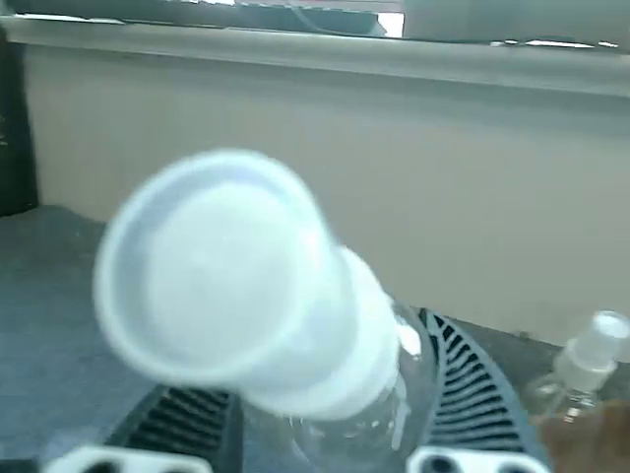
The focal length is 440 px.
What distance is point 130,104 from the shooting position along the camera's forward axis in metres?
0.56

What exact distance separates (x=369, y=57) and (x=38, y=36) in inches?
18.35

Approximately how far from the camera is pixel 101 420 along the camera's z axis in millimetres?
326

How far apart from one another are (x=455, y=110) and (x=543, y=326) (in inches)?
9.04

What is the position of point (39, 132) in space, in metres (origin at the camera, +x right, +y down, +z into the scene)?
(-0.414, -0.151, 0.643)

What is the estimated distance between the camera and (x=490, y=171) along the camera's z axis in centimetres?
41.1

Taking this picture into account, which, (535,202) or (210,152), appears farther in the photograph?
(210,152)

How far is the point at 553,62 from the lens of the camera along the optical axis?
0.34m

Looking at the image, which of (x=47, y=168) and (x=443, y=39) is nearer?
(x=443, y=39)

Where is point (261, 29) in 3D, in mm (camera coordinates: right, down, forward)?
(-68, -215, 461)

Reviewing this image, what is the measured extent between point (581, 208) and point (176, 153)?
442mm

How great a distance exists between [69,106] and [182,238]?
65.5 centimetres

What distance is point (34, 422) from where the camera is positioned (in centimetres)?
32.0

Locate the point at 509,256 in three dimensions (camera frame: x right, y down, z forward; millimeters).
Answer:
(177, 19, 432)

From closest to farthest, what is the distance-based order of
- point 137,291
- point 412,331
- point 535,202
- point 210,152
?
point 137,291 → point 412,331 → point 535,202 → point 210,152

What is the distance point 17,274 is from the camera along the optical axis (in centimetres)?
49.9

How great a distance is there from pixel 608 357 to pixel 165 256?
232 mm

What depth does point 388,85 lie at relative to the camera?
421 mm

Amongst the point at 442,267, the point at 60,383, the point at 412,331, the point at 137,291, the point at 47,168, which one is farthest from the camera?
the point at 47,168

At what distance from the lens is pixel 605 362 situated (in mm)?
220

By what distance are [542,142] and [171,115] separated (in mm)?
407

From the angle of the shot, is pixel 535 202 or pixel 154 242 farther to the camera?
pixel 535 202

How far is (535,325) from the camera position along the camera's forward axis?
446mm
